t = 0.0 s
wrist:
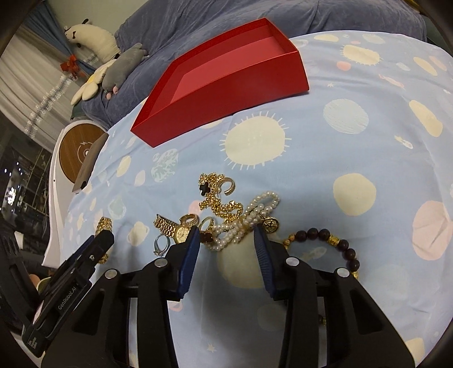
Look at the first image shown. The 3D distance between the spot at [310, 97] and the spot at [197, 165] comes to 0.144 m.
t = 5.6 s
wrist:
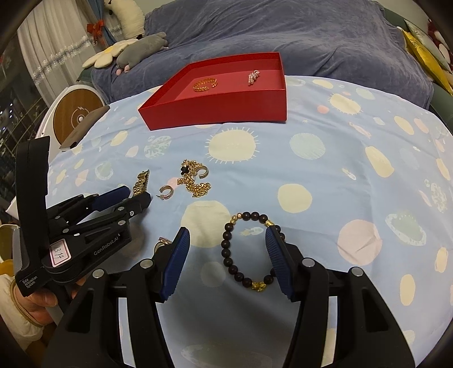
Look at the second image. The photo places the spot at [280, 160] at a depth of 0.191 m.
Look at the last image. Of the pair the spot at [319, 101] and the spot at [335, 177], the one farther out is the spot at [319, 101].
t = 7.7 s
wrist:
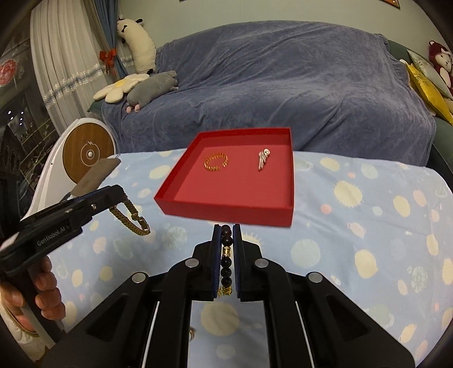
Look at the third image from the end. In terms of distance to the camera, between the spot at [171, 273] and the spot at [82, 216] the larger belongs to the spot at [82, 216].
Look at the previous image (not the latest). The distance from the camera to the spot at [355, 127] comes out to 0.196 m.
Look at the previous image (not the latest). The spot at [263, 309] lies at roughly 0.108 m from the camera.
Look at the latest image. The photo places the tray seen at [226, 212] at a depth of 0.266 m.
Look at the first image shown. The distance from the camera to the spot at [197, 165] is 0.186 m.
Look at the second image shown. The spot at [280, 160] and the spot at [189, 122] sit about 0.155 m from each other.
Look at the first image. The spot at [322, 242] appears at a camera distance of 0.099 m.
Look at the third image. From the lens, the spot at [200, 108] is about 0.849 m away.
